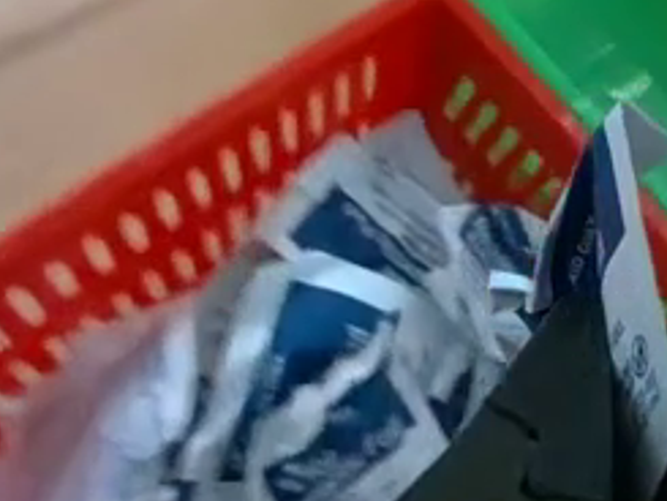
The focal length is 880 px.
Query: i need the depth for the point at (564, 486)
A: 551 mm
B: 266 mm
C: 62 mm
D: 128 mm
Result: C: 62 mm
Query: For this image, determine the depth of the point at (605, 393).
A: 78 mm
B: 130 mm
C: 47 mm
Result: A: 78 mm
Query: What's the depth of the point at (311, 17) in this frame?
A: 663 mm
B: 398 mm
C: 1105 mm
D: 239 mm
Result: D: 239 mm
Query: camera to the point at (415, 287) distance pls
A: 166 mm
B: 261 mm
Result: A: 166 mm
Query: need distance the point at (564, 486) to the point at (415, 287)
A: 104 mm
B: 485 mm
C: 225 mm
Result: A: 104 mm
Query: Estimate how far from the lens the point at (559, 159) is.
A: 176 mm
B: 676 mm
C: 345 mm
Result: A: 176 mm
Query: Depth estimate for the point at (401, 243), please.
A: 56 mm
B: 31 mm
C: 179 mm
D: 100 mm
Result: C: 179 mm
